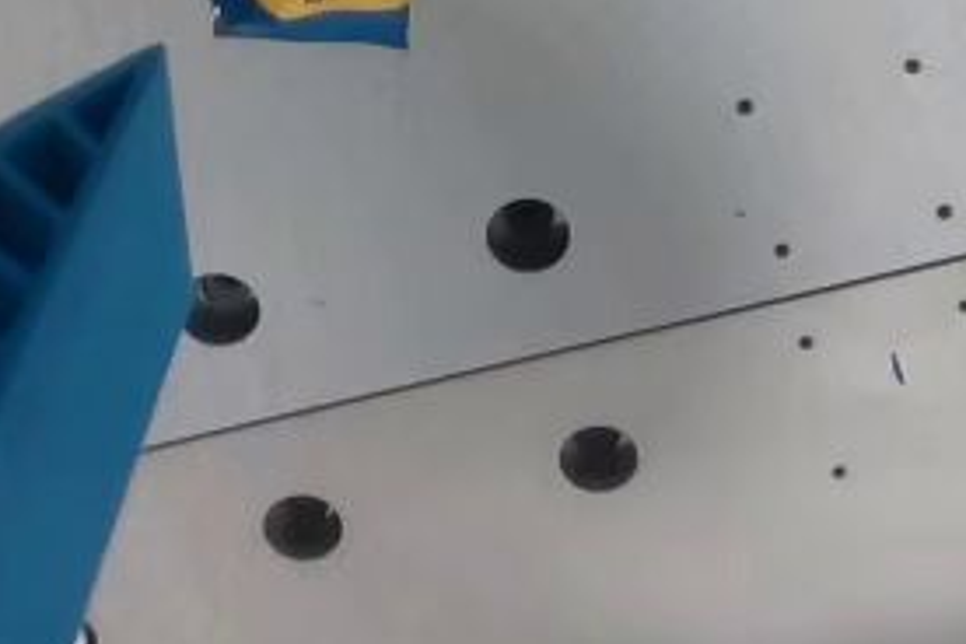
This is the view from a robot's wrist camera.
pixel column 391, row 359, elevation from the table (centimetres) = 0.0
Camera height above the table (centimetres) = 40.0
